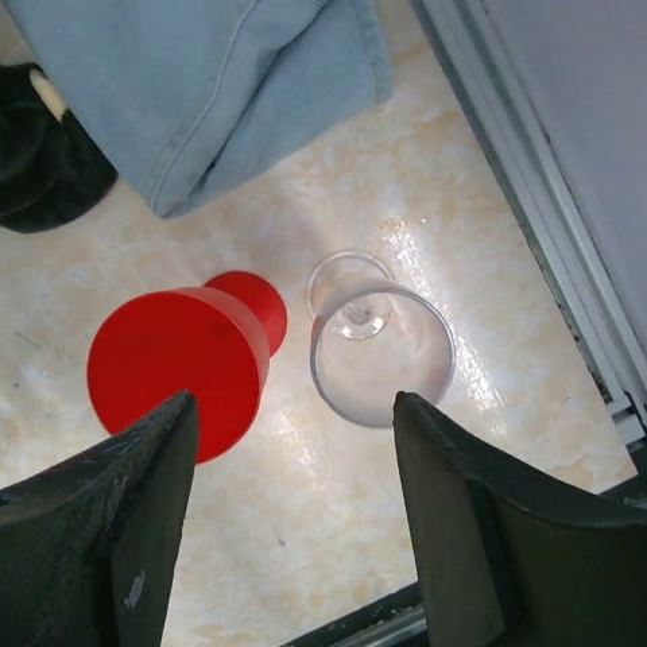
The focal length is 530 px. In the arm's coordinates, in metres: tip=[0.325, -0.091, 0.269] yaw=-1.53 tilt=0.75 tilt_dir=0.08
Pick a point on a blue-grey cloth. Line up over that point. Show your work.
Blue-grey cloth: at (194, 93)
Going straight down, the gripper lands at: (305, 366)
Gap right in the image: about -0.079 m
Gap up in the image: about 0.145 m
Image right, in the arm's axes = (cos(yaw), sin(yaw)) = (cos(-1.53), sin(-1.53)) = (0.041, -0.999)
Image up, in the arm's axes = (-sin(yaw), cos(yaw)) = (0.999, 0.041)
Move = gap right * image right + gap up * image up = -0.079 * (0.041, -0.999) + 0.145 * (0.999, 0.041) = (0.142, 0.085) m
Goal = tip + move = (0.325, -0.091) + (0.142, 0.085) = (0.467, -0.006) m
Length of the move = sqrt(0.142^2 + 0.085^2) = 0.165 m
Lined up before the move (within 0.02 m)? 0.165 >= 0.02, so no
